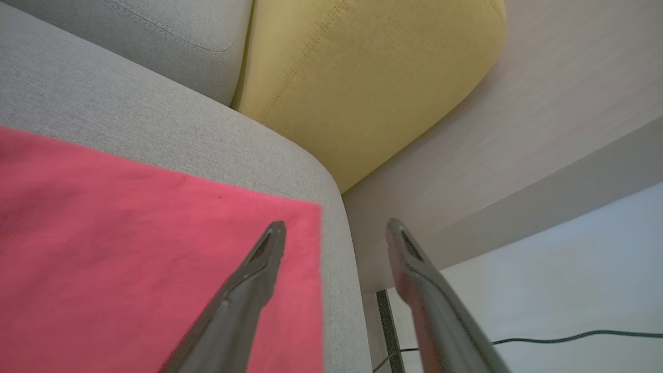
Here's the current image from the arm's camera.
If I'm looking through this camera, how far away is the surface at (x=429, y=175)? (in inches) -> It's about 18.8 inches away.
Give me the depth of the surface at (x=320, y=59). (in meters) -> That's 0.360 meters.
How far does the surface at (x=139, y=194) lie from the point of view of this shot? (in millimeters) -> About 199 millimeters from the camera.
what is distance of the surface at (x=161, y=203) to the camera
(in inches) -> 8.2 inches or so.
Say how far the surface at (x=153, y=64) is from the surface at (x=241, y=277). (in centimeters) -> My estimate is 43.8 centimeters.
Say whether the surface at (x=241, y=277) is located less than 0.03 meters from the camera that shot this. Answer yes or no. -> no
